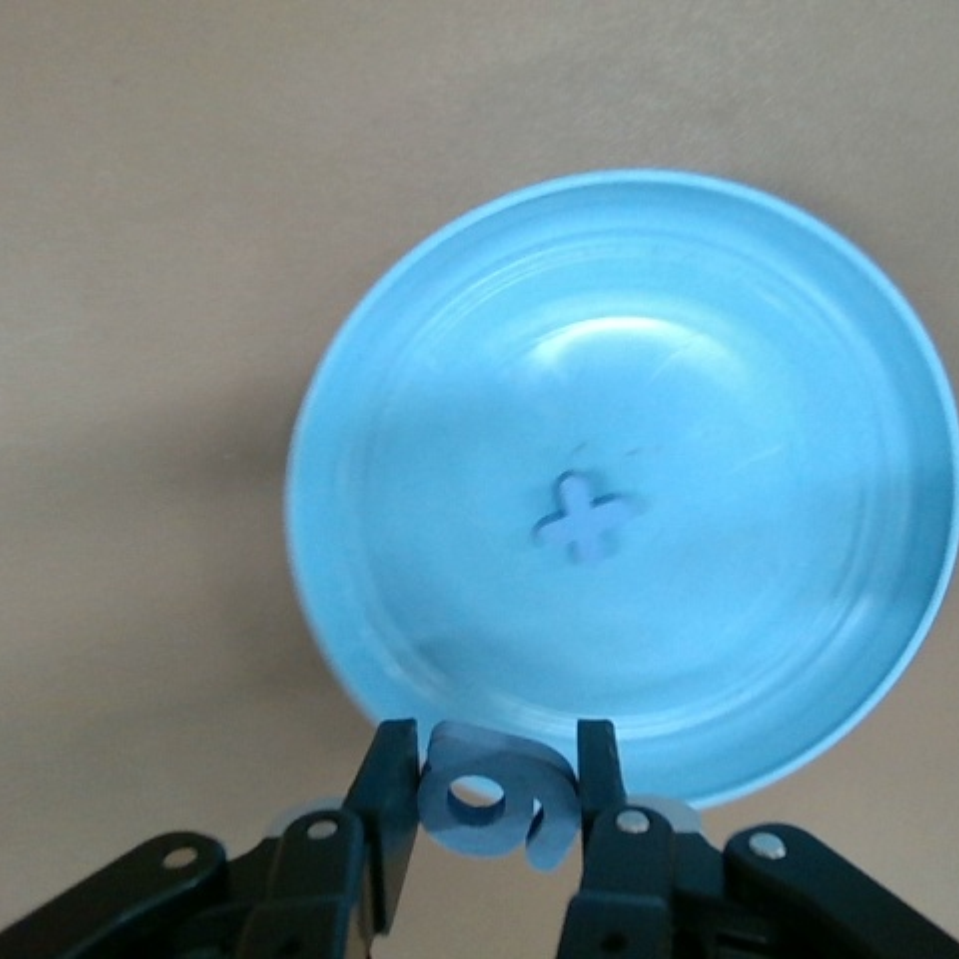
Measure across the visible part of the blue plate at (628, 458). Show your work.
Actual size ~ 19.1 cm
Edge pixels: (312, 383), (951, 562)
Size in the image = sqrt((951 - 312)**2 + (562 - 383)**2) = 664 px
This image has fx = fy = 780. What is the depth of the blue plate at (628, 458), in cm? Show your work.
Distance from the camera = focal length * actual size / size in the image = 780 * 19.1 / 664 = 22.4 cm
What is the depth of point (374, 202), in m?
0.222
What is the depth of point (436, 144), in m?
0.219
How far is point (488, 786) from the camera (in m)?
0.156
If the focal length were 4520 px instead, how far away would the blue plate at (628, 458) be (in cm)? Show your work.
Distance from the camera = focal length * actual size / size in the image = 4520 * 19.1 / 664 = 130.0 cm
